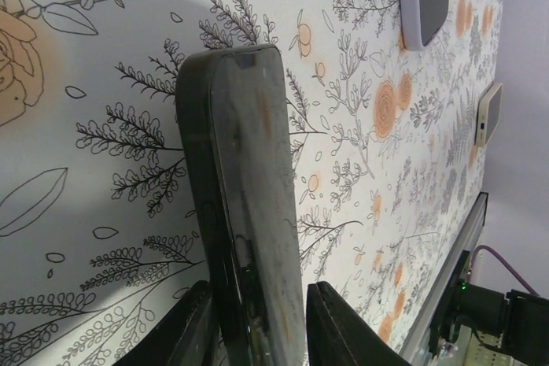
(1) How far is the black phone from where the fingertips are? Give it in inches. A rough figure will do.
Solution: 2
